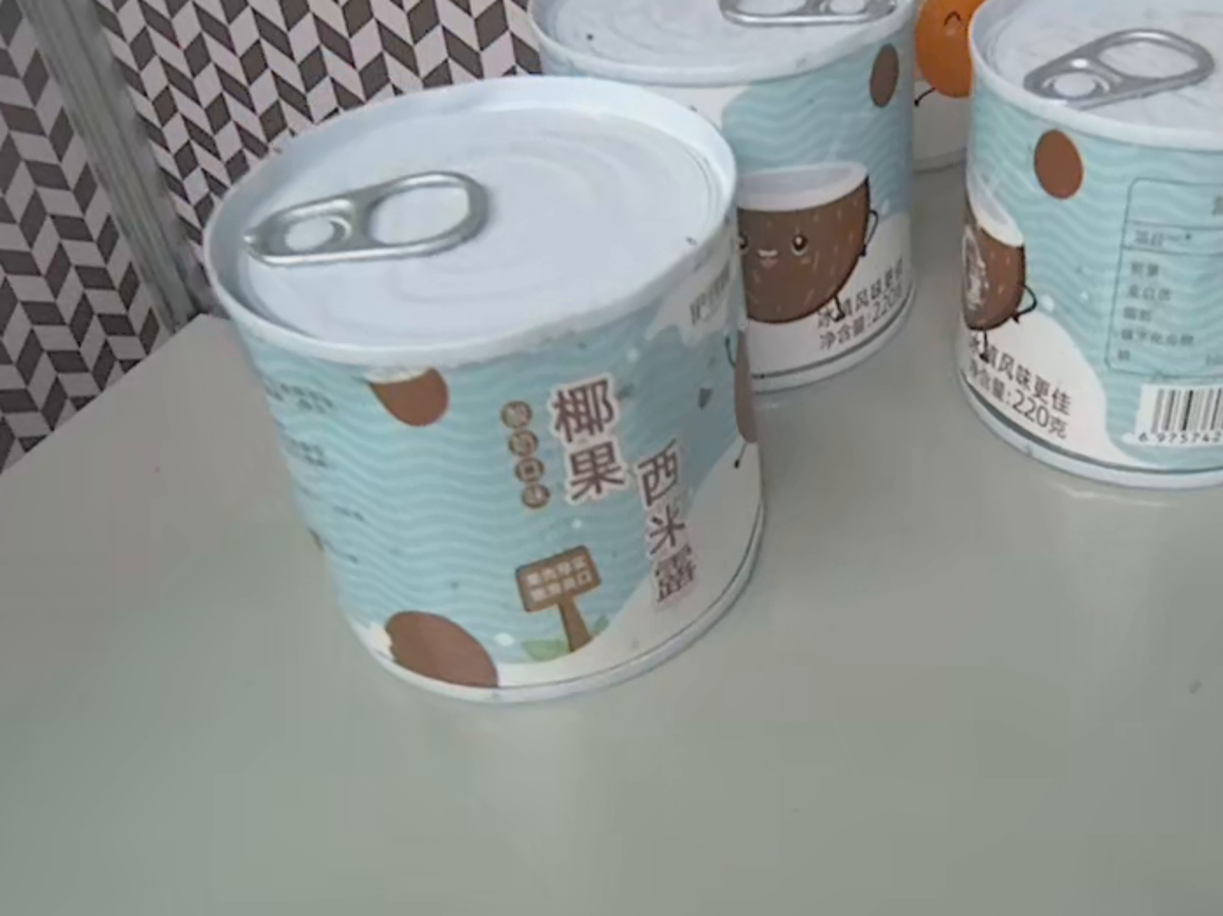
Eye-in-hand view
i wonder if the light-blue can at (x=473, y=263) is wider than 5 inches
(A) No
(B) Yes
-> A
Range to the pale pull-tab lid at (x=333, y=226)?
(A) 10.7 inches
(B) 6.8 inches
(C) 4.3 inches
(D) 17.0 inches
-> B
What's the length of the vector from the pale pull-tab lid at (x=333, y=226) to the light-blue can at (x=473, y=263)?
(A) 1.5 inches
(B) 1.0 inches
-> B
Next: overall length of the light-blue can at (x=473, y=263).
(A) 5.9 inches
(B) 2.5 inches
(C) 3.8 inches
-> C
